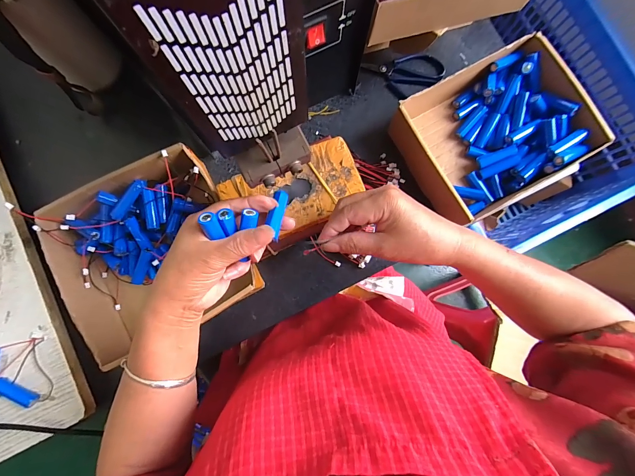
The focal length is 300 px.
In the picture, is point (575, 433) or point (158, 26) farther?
point (575, 433)

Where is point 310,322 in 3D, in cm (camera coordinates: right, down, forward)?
(-0.9, 11.0, 38.7)

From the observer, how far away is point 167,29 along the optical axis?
103mm

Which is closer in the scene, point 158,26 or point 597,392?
point 158,26

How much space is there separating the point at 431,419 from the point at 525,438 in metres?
0.051

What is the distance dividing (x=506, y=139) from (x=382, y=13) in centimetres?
23.4

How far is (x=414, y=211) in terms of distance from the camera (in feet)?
0.825

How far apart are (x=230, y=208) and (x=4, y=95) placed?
478mm

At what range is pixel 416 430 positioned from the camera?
0.194 meters

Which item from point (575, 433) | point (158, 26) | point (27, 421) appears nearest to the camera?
point (158, 26)

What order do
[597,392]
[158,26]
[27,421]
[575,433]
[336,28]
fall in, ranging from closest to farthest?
1. [158,26]
2. [575,433]
3. [597,392]
4. [336,28]
5. [27,421]

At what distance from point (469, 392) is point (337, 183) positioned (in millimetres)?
221

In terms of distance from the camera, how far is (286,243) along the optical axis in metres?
0.335

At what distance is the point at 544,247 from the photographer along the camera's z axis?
1.223 meters

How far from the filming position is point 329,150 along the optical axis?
331mm

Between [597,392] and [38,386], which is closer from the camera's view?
[597,392]

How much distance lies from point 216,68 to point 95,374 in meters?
0.419

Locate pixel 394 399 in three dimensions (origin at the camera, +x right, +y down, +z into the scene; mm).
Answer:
(55, 116, 214)

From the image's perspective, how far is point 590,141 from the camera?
385 millimetres

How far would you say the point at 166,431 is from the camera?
0.281 metres

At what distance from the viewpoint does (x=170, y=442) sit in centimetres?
28.7

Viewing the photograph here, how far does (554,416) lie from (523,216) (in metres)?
1.257

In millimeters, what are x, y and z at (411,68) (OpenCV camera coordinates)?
(145, -262, 459)
